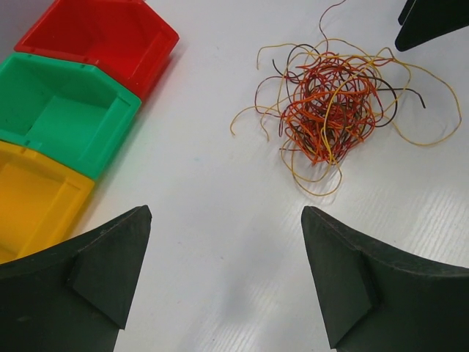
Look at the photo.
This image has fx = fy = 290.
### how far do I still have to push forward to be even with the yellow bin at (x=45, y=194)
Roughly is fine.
Approximately 13 centimeters.

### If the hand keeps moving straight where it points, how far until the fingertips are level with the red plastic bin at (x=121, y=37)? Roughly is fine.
Approx. 37 centimeters.

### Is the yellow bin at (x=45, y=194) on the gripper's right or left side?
Hmm, left.

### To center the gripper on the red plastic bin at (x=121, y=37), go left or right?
It's left for the red plastic bin at (x=121, y=37).

